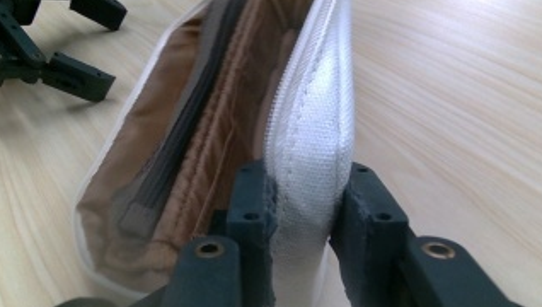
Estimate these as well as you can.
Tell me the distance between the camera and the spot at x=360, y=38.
284 millimeters
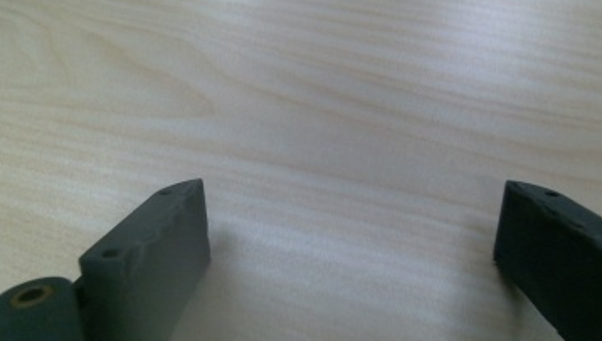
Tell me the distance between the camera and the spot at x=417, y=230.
106 millimeters
